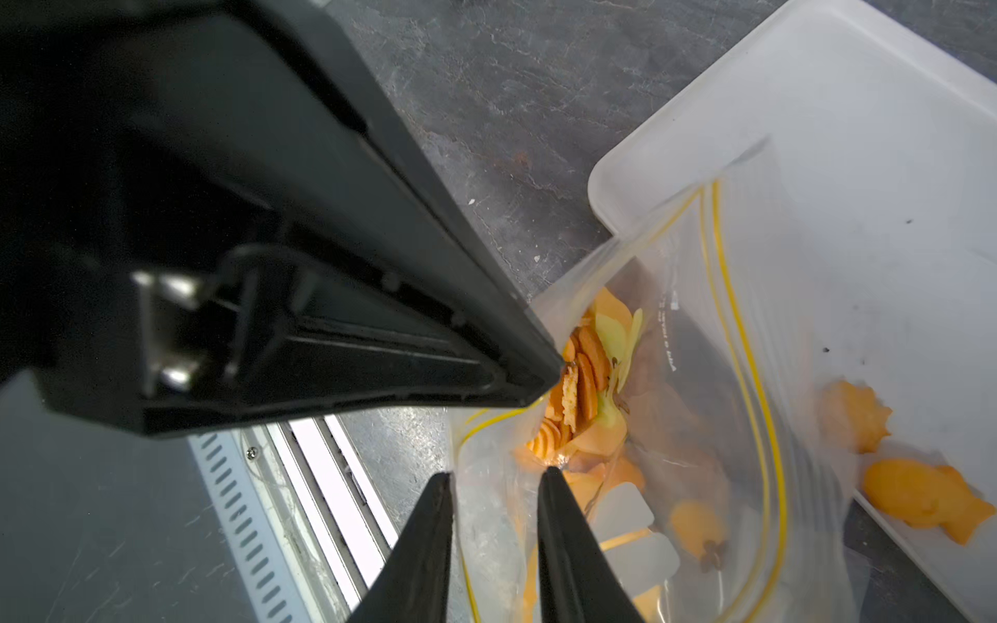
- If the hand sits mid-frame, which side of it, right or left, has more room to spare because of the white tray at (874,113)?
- Left.
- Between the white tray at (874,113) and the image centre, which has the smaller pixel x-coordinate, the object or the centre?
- The centre.
